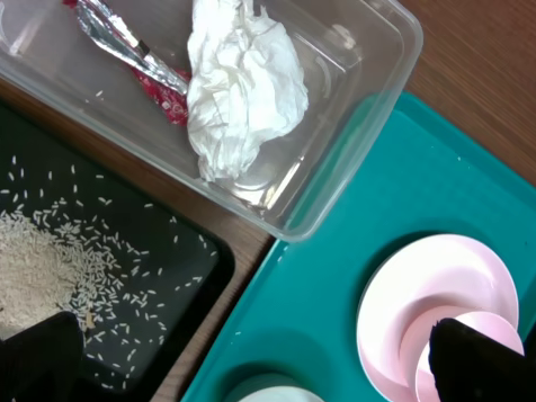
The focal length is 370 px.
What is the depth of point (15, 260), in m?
0.31
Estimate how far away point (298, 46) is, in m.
0.34
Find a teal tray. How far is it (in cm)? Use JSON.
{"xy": [430, 187], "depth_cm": 38.4}
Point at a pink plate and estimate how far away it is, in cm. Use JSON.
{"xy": [445, 270], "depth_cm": 38.5}
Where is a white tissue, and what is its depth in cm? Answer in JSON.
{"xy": [248, 101], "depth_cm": 29.6}
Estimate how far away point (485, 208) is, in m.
0.40
